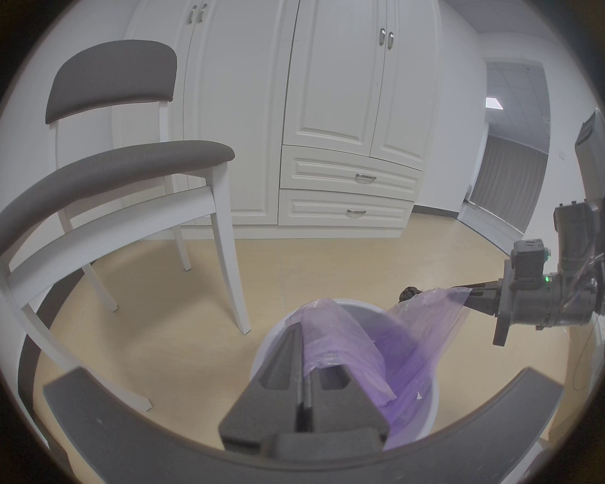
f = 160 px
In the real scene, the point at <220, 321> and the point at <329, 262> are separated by 48.7 cm, point to point.
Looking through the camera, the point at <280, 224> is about 78.9 cm away.
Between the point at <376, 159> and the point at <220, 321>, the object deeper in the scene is the point at <376, 159>.
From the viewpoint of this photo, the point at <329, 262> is 71.4 cm away.
